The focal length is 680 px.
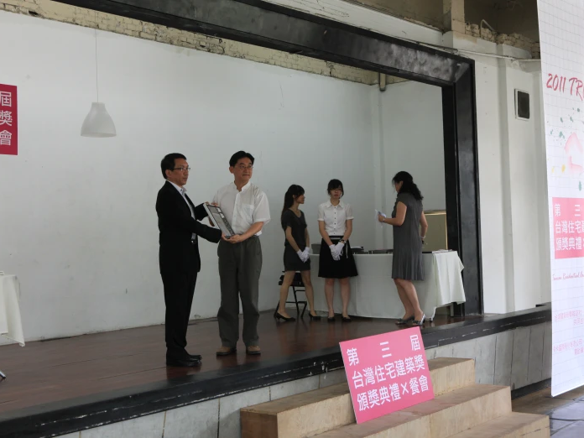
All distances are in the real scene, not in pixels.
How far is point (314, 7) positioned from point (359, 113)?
354cm

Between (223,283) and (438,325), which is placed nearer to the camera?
(223,283)

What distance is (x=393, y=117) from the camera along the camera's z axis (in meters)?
10.3

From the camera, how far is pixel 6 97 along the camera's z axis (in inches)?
250

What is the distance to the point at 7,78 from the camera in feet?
21.1

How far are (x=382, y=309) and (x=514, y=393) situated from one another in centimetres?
157

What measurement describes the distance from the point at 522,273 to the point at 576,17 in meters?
3.51

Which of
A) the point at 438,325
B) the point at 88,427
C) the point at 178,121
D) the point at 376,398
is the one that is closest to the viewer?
the point at 88,427

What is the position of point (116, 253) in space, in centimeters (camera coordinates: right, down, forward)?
(-189, 37, 729)

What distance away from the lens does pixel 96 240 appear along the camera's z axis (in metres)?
7.11

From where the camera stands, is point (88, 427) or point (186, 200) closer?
point (88, 427)

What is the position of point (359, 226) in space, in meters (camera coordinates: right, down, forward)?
(1.01, 0.11, 10.13)

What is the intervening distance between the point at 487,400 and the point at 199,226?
2.41 meters

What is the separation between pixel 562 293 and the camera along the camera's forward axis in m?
5.43

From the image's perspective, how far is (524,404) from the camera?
6.28 m

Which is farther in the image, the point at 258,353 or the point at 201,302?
the point at 201,302

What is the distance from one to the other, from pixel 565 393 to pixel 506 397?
1959 mm

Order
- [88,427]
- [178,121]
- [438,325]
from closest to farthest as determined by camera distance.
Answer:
[88,427] → [438,325] → [178,121]

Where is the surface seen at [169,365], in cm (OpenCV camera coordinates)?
(-83, 99, 460)

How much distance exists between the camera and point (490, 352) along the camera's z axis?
6.27m

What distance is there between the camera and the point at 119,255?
731 centimetres

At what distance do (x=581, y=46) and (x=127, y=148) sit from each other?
181 inches

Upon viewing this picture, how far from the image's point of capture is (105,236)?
720 centimetres
